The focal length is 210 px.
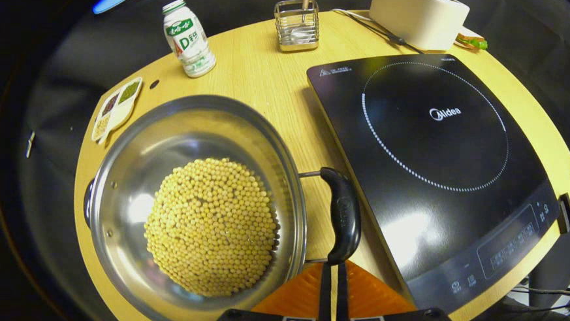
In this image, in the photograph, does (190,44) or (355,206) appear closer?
(355,206)

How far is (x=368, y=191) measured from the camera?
0.16 m

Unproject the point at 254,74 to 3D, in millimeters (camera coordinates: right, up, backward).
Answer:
(-59, 169, -336)

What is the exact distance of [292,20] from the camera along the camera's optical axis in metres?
0.28

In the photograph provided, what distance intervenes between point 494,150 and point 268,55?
0.41 metres

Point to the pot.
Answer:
(112, 203)

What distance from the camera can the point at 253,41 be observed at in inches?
15.77

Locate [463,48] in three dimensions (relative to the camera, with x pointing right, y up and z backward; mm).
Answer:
(407, 328, -296)

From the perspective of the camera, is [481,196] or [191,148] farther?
[191,148]

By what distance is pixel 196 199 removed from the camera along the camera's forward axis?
22.0 cm

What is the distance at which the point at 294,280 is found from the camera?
101 mm

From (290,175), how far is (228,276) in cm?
13.9

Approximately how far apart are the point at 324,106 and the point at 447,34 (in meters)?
0.33

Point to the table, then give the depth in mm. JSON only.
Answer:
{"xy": [256, 69], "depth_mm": 342}

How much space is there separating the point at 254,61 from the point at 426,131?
331mm

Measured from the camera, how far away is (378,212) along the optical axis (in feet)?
0.49

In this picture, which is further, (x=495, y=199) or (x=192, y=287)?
(x=192, y=287)

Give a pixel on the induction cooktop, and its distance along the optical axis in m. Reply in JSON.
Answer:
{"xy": [432, 151], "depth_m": 0.159}

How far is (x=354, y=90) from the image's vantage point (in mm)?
207

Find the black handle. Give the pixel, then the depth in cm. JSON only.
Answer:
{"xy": [343, 215], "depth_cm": 11.8}

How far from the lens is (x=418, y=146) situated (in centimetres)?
16.5
